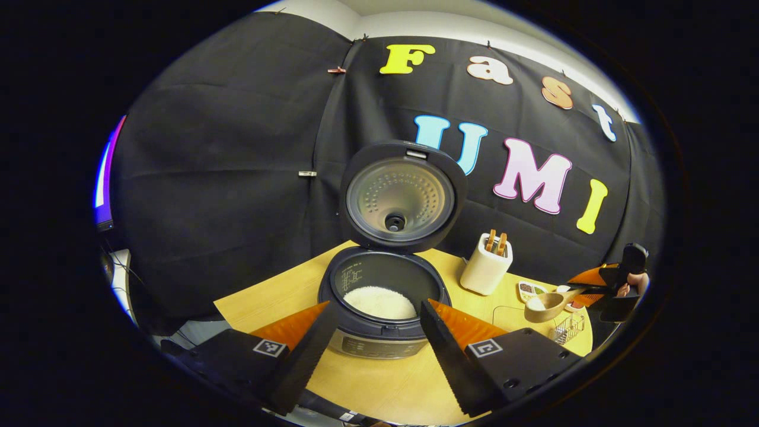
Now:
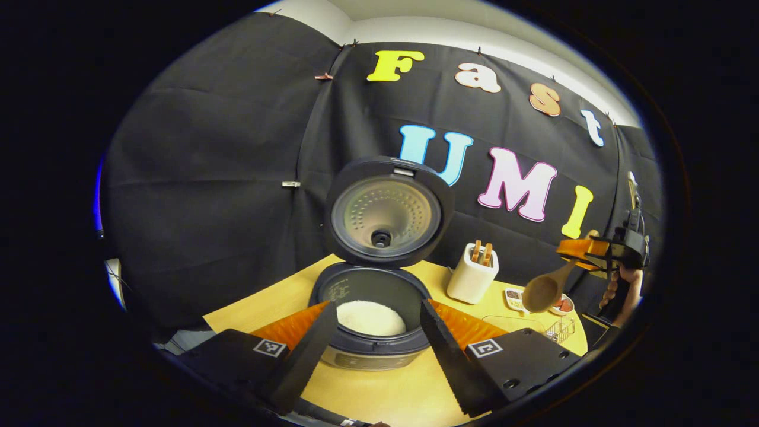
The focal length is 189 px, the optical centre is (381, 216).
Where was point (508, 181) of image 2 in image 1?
[523, 172]
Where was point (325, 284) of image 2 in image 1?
[337, 268]
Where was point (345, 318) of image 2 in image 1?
[355, 303]
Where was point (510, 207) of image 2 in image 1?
[525, 198]
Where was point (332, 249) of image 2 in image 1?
[347, 235]
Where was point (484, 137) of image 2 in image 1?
[499, 127]
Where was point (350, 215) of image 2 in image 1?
[365, 198]
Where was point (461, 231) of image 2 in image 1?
[476, 221]
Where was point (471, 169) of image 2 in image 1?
[486, 159]
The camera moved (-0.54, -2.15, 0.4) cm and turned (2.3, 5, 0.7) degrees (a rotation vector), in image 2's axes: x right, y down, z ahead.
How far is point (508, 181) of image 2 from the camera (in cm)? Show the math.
Match in image 1: (523, 172)
Lens distortion: too large to triangulate
Depth by eye ≈ 63.7 cm
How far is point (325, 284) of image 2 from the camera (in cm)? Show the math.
Match in image 1: (337, 268)
Lens distortion: too large to triangulate
Depth by eye ≈ 31.4 cm
